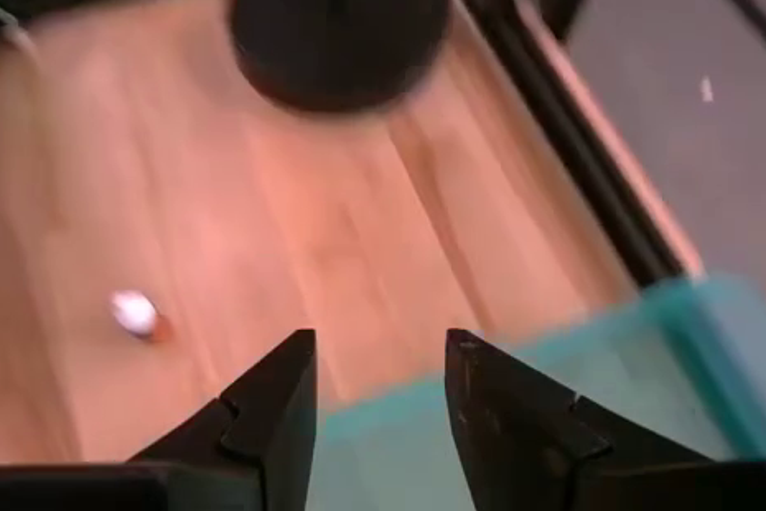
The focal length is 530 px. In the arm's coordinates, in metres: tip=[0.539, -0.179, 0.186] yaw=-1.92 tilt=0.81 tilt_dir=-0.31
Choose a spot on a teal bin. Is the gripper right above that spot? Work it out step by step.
Teal bin: at (686, 361)
Where the gripper would land: (368, 450)
Gap right in the image ≈ 0.174 m
Gap up in the image ≈ 0.044 m
Image right, in the arm's axes = (cos(yaw), sin(yaw)) = (cos(-1.92), sin(-1.92)) = (-0.342, -0.940)
Image up, in the arm's axes = (-sin(yaw), cos(yaw)) = (0.940, -0.342)
Move = gap right · image right + gap up · image up = 0.174 · (-0.342, -0.940) + 0.044 · (0.940, -0.342) = (-0.018, -0.179) m
Target = tip + move = (0.539, -0.179) + (-0.018, -0.179) = (0.521, -0.358) m
Distance to move = √((-0.018)² + (-0.179)²) = 0.180 m
Lined up (within 0.02 m)? 0.180 ≥ 0.02, so no
